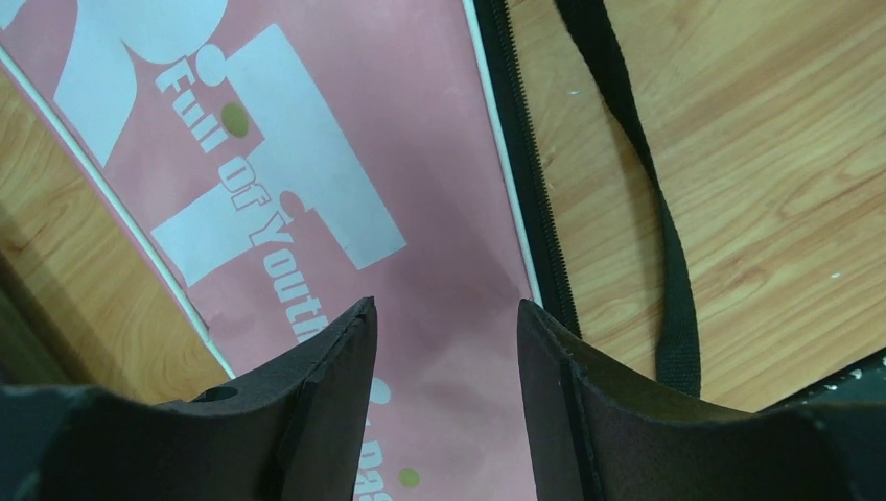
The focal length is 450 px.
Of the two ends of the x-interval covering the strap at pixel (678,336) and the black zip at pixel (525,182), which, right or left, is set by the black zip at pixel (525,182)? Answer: Left.
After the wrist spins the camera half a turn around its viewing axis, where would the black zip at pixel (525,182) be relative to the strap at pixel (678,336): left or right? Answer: Right.
